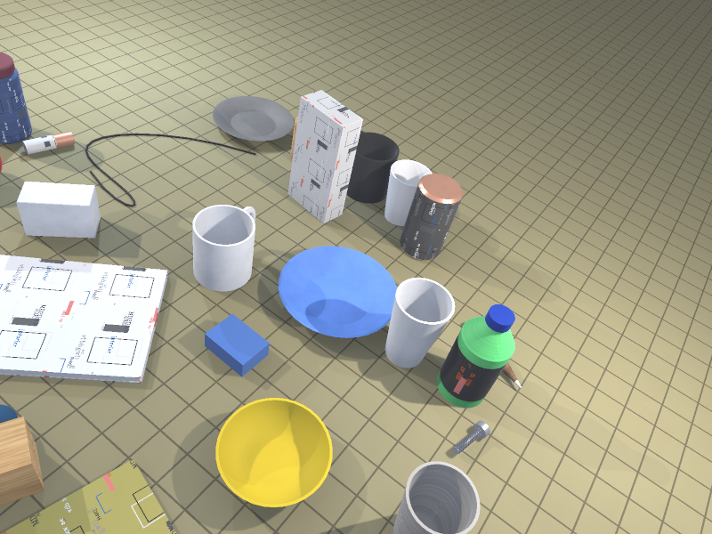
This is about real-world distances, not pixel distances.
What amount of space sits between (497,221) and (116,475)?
0.699 metres

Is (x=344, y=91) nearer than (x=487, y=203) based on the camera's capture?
No

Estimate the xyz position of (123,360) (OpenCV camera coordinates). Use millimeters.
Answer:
(-266, 107, 662)

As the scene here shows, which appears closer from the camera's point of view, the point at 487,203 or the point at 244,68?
the point at 487,203

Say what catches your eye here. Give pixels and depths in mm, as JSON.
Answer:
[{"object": "block", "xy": [237, 344], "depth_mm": 690}, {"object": "plate", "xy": [253, 118], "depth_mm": 1064}, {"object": "bowl", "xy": [273, 452], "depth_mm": 628}]

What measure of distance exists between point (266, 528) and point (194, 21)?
3.653 feet

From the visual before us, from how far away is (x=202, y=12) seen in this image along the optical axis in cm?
133.3

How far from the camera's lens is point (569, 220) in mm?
1036

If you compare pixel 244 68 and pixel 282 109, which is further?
pixel 244 68

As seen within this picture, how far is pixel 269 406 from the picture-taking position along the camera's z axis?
2.108 ft

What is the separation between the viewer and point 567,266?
3.101 feet

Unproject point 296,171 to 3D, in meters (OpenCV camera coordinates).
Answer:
(-0.092, -0.148, 0.896)

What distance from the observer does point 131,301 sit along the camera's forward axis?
722 millimetres

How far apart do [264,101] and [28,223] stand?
48.9 cm

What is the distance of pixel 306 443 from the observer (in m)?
0.637

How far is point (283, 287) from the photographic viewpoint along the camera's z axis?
77.3 cm

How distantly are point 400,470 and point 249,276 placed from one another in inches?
12.85

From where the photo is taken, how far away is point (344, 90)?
1.207 metres
